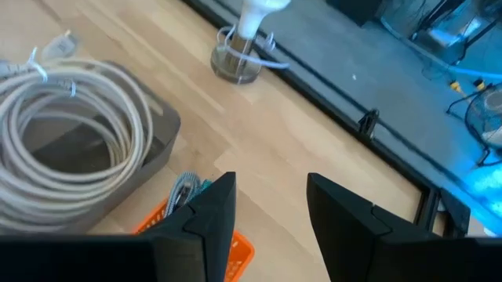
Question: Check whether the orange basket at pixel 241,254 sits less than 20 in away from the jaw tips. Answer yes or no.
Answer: Yes

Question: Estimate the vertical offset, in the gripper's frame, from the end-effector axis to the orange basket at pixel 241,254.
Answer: Down: 6.3 in

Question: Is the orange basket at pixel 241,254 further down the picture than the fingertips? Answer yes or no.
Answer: Yes

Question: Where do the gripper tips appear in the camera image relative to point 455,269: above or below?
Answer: Above

